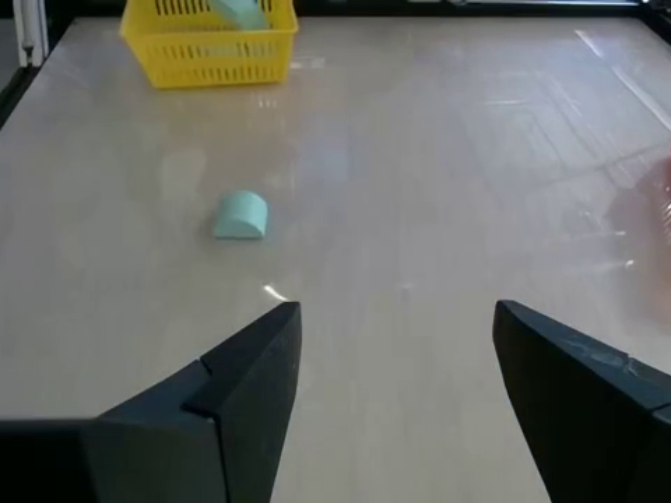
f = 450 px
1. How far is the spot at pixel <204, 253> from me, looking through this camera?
12.3 inches.
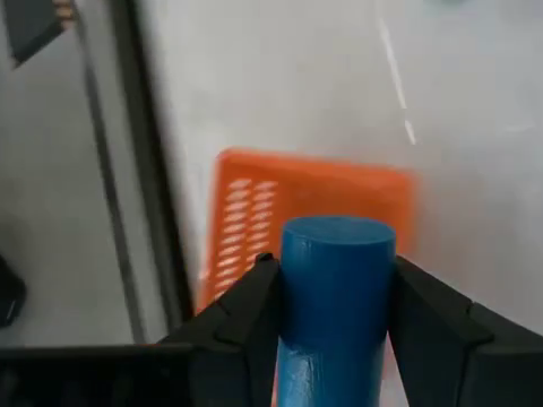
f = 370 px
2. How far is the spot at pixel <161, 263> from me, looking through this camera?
12.0 inches.
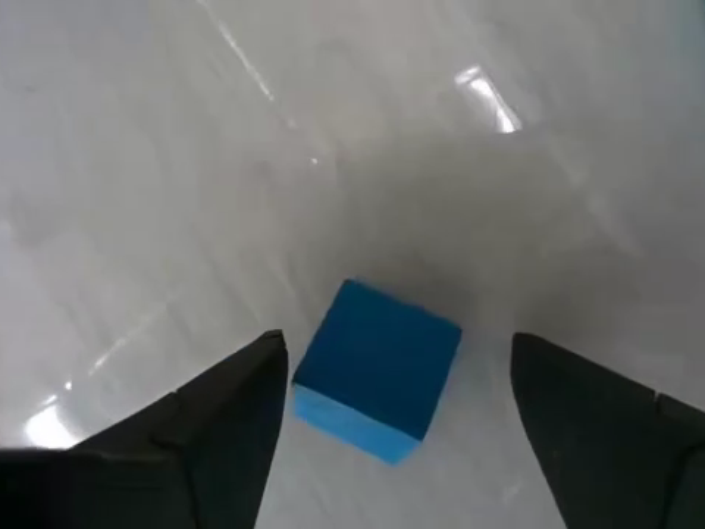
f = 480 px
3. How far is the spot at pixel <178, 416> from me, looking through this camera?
2.6 inches.
